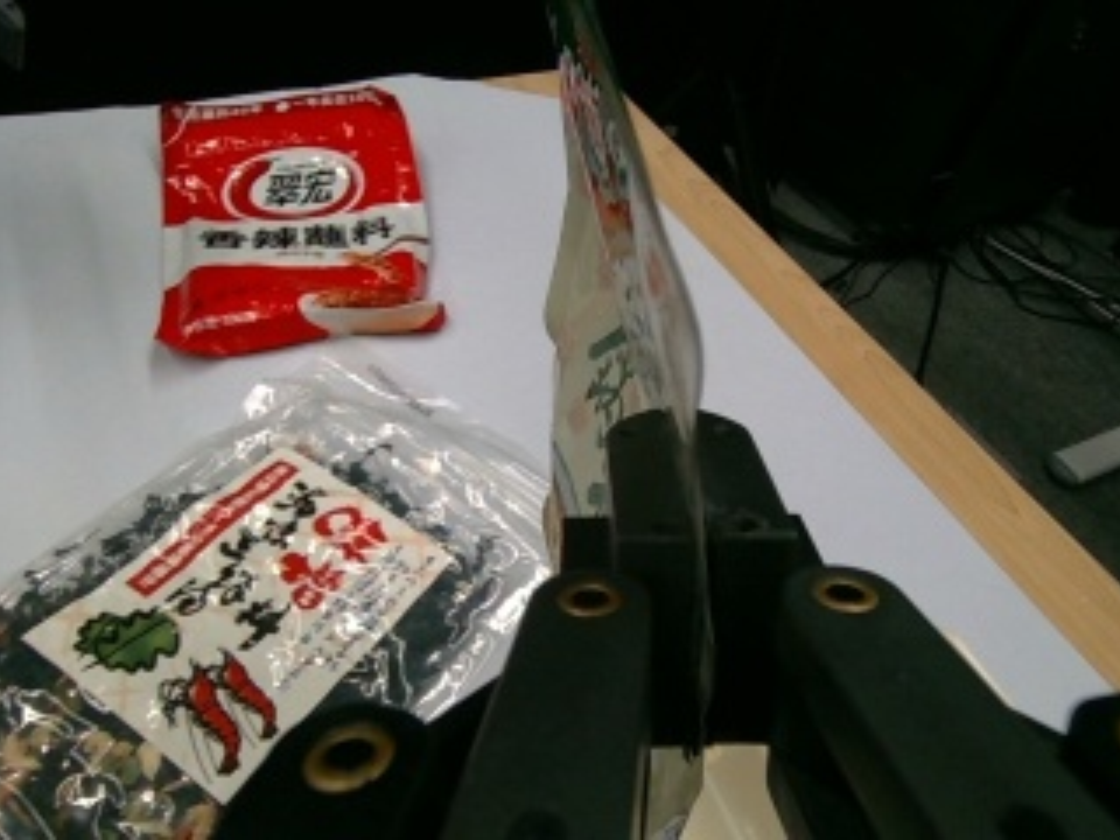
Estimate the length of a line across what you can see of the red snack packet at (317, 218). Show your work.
Actual size ≈ 15.1 cm
Endpoints: (167, 232), (421, 209)
Size in the image = sqrt((421 - 167)^2 + (232 - 209)^2) = 255 px
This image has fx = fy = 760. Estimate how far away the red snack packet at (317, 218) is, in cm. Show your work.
Distance from the camera = focal length * actual size / size in the image = 760 * 15.1 / 255 = 45.0 cm
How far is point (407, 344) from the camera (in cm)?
42.6
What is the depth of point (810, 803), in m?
0.069
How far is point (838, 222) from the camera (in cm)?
174.3
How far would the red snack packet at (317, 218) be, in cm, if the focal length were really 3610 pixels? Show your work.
Distance from the camera = focal length * actual size / size in the image = 3610 * 15.1 / 255 = 213.8 cm
